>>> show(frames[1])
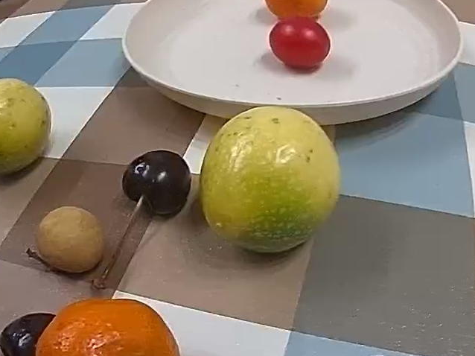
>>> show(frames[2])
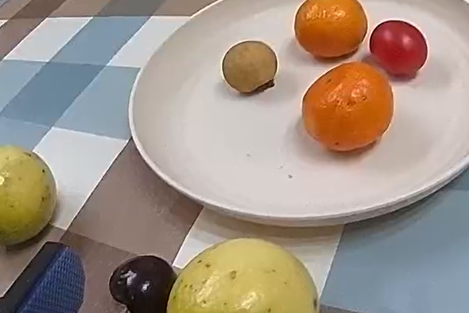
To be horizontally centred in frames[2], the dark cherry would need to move right.
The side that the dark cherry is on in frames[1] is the left.
